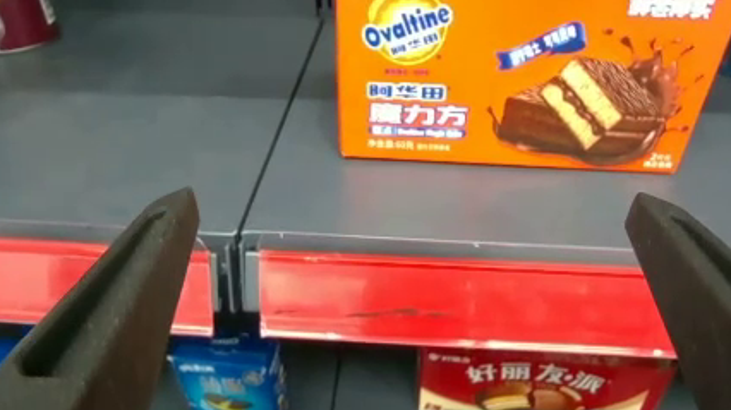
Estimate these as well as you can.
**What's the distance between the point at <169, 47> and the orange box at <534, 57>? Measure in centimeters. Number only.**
28.6

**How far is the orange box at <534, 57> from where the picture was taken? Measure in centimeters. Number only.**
26.1

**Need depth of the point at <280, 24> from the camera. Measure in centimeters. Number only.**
46.1

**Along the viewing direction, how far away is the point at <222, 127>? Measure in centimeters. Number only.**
33.3

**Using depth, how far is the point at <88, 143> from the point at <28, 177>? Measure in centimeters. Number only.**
3.9

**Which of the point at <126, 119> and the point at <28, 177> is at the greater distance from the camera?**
point at <126, 119>

